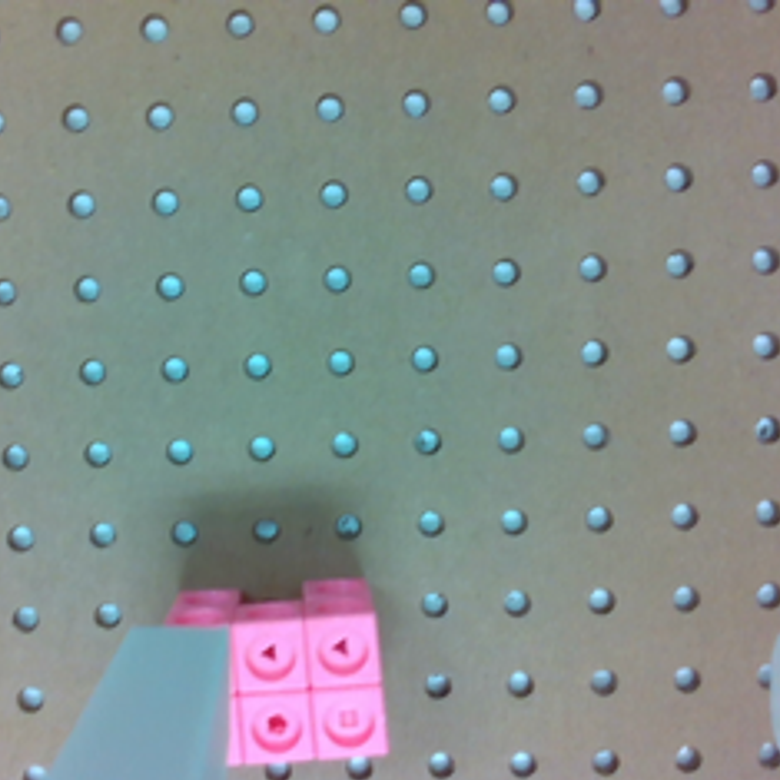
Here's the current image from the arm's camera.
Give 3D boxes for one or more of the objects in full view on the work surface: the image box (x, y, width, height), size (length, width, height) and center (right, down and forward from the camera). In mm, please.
1. pink plastic block: [302, 578, 80, 112], [23, 19, 39], [-15, 67, 292] mm

